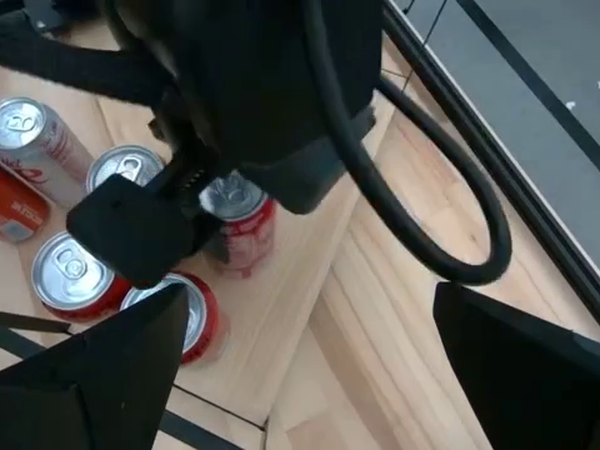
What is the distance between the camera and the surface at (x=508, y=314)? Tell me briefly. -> 9 centimetres.
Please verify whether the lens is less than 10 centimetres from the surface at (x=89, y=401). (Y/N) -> Y.
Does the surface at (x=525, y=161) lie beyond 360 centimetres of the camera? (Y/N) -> N.
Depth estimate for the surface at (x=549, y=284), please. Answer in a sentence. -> It's about 45 centimetres away.
